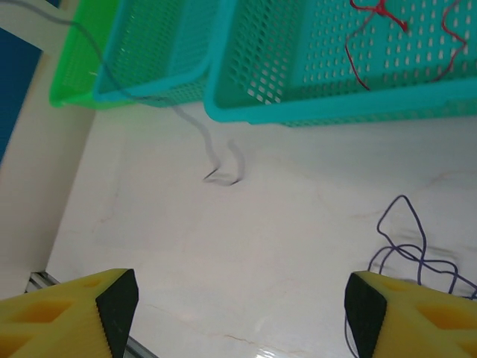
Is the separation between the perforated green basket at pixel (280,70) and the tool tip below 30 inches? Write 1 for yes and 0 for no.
1

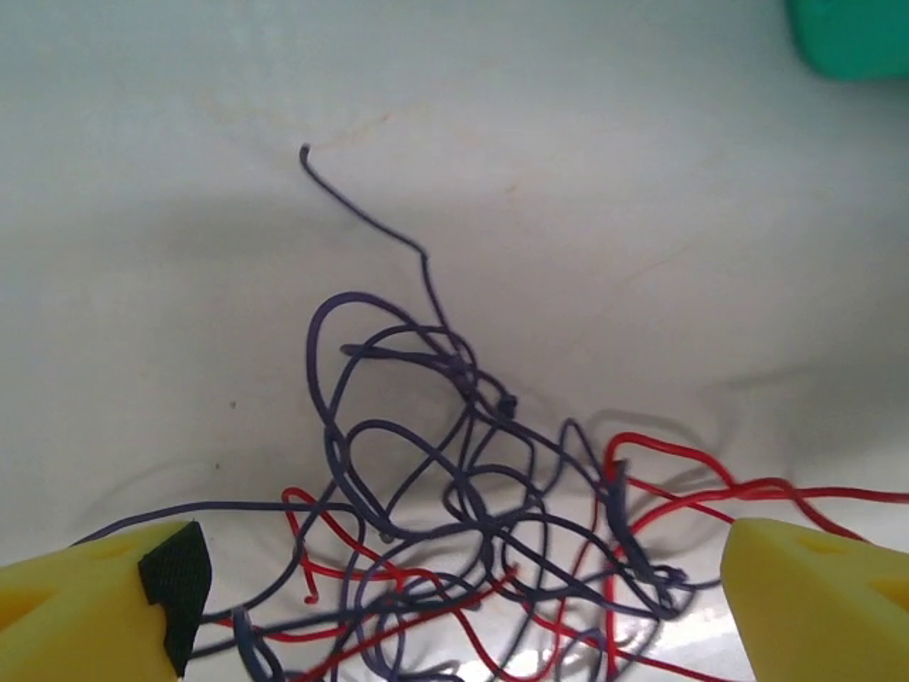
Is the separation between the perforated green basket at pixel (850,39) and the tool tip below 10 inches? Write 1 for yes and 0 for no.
1

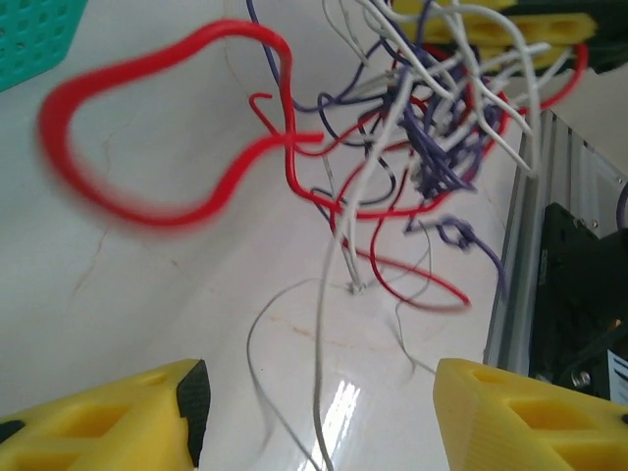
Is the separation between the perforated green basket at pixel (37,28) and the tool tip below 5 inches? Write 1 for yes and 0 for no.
0

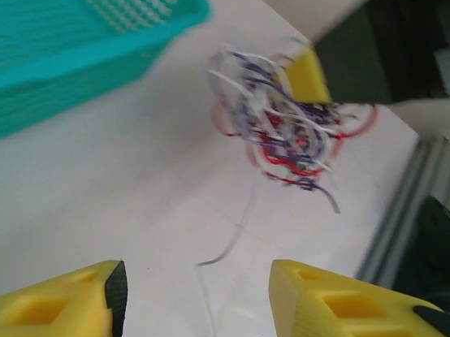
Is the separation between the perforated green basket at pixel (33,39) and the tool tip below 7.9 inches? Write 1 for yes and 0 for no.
0

